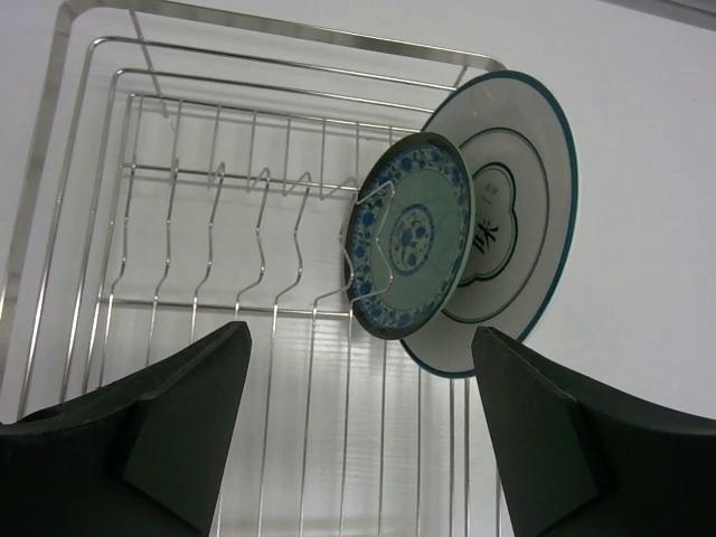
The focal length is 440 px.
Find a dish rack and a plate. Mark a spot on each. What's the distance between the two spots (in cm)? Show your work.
Dish rack: pixel (207, 140), depth ~ 38.4 cm
Plate: pixel (408, 235), depth ~ 32.1 cm
Gap in the image plane ~ 19.2 cm
Depth gap = 38.4 - 32.1 = 6.3 cm
Distance = sqrt(gap in the image plane**2 + depth gap**2) = sqrt(19.2**2 + 6.3**2) = 20.2 cm
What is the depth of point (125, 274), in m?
0.350
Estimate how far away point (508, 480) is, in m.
0.114
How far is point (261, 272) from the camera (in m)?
0.367
